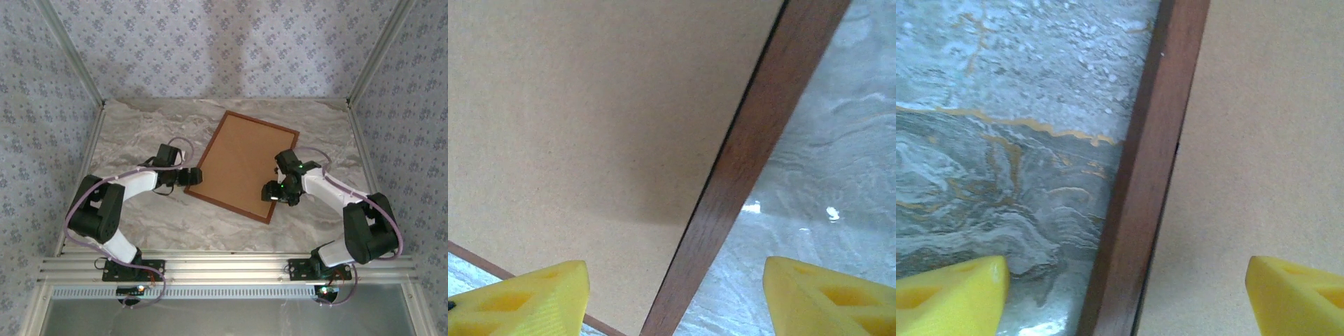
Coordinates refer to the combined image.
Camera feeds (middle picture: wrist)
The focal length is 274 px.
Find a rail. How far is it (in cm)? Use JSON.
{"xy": [756, 148], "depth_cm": 10.3}
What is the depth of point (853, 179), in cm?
10.0
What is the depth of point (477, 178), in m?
0.15
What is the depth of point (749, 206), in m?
0.12
